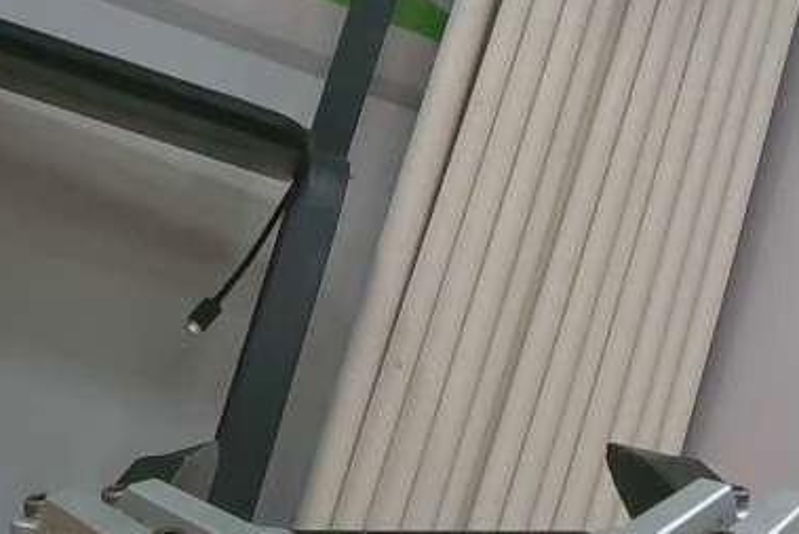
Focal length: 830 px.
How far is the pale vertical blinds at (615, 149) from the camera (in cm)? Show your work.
Real size ≈ 35.6 cm
Opposite edges: (428, 93), (751, 190)
Size in the image = √((751 − 428)² + (190 − 93)²) = 337 px
Distance from the camera = focal length × real size ÷ size in the image = 830 × 35.6 ÷ 337 = 87.7 cm
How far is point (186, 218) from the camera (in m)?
0.89
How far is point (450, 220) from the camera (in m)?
0.80
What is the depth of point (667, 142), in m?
0.83
